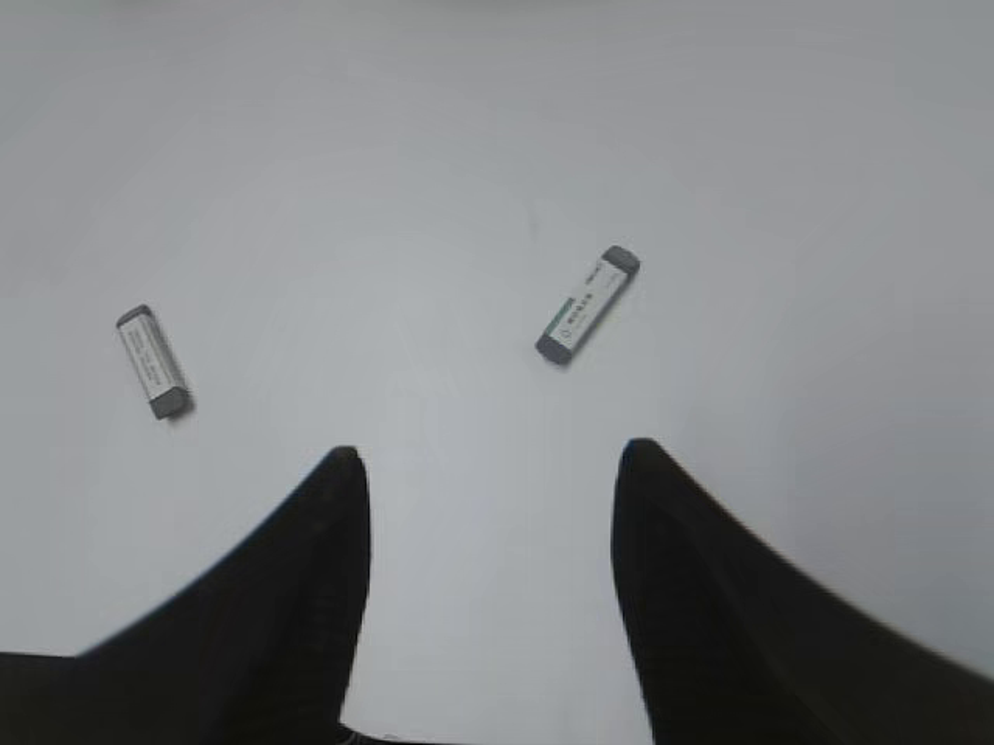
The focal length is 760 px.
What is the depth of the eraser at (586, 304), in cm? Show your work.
True size ≈ 6.2 cm
Opposite edges: (548, 357), (627, 251)
Size in pixels = sqrt((627 - 548)^2 + (357 - 251)^2) = 132 px
Distance = focal length * true size / size in pixels = 760 * 6.2 / 132 = 35.7 cm
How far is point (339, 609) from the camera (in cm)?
10.2
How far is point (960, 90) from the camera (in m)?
0.358
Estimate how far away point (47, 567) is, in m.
0.359
